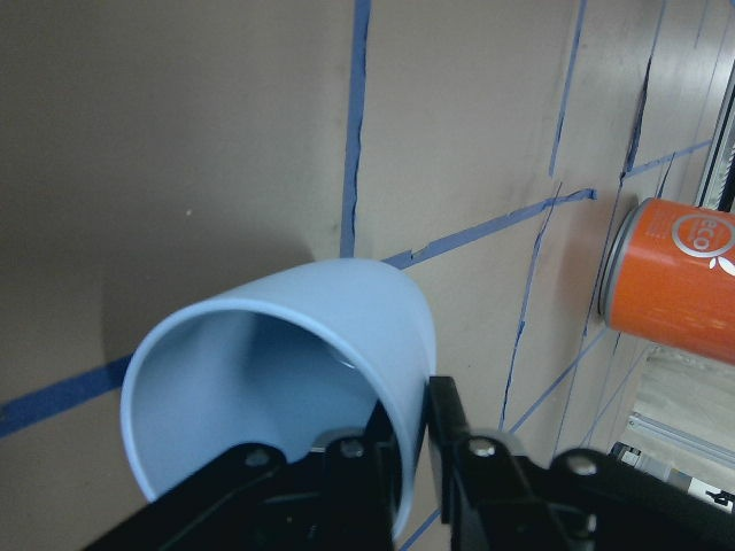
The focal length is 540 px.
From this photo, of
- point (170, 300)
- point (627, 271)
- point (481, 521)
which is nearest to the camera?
point (481, 521)

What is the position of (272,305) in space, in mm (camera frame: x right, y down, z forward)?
(-25, 8, 132)

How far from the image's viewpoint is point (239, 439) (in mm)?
180

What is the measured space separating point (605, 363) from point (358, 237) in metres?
0.742

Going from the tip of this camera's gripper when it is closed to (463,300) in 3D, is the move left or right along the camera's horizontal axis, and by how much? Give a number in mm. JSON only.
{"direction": "right", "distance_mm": 46}

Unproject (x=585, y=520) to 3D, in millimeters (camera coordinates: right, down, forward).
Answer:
(39, 46, 100)

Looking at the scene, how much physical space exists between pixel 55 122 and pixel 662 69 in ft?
2.124

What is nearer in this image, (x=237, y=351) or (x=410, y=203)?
(x=237, y=351)

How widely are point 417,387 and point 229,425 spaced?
70mm

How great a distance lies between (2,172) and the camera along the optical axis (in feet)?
0.419

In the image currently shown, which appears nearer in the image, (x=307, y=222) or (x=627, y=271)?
(x=307, y=222)

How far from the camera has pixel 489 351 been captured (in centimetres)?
42.7

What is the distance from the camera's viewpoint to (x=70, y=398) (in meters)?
0.158

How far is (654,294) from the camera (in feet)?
2.059

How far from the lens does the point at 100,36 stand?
0.446ft

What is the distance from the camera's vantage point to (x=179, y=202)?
0.551 ft

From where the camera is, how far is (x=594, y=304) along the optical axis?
68.1 centimetres

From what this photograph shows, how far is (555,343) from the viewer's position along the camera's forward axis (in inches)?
22.94

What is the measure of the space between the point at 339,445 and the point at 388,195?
0.162m

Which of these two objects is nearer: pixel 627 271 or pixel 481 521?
pixel 481 521

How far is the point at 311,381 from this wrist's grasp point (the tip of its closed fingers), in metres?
0.068

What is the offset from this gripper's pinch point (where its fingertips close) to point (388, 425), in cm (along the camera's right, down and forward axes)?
(-0.9, -0.3, -3.4)

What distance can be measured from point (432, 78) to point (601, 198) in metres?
0.367

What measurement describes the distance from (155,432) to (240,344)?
0.158ft

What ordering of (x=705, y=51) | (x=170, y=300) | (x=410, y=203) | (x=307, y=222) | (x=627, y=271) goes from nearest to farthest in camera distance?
(x=170, y=300) < (x=307, y=222) < (x=410, y=203) < (x=627, y=271) < (x=705, y=51)

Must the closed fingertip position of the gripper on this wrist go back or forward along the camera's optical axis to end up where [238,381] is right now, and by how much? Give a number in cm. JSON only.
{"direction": "forward", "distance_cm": 3.0}

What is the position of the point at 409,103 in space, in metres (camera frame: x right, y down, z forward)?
(0.015, -0.079, 0.248)
